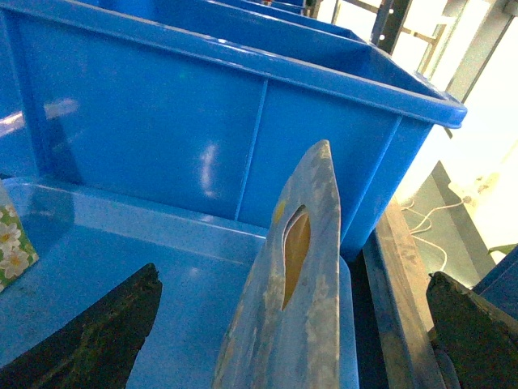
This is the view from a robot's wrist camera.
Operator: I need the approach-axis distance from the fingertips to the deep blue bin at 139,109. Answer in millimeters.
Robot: Approximately 180 millimeters
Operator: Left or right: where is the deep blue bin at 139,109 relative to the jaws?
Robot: Left
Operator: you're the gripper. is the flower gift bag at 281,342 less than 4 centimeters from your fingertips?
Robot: Yes
